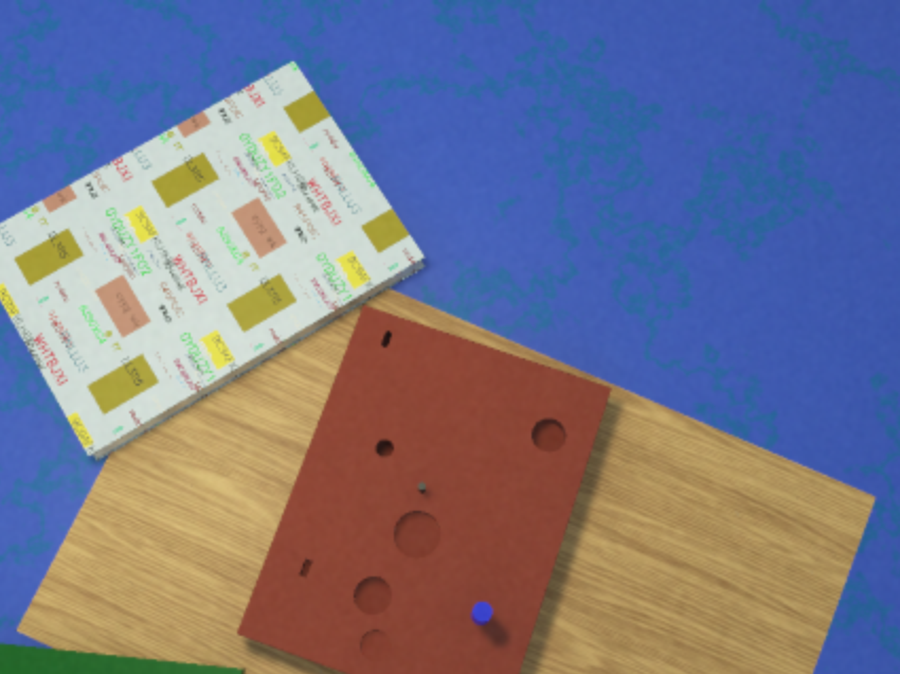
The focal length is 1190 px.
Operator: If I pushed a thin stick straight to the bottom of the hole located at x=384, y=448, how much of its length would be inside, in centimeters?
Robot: 1.7
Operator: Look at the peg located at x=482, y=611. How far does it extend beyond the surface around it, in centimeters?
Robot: 3.6
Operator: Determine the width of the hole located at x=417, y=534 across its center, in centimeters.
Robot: 2.8
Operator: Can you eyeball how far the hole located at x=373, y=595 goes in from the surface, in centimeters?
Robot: 0.8
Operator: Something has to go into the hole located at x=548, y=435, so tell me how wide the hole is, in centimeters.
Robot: 2.1
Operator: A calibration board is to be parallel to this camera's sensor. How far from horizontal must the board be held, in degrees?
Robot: 17
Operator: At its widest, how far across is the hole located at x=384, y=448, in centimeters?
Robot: 1.1
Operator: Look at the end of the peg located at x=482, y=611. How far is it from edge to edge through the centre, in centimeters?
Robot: 1.1
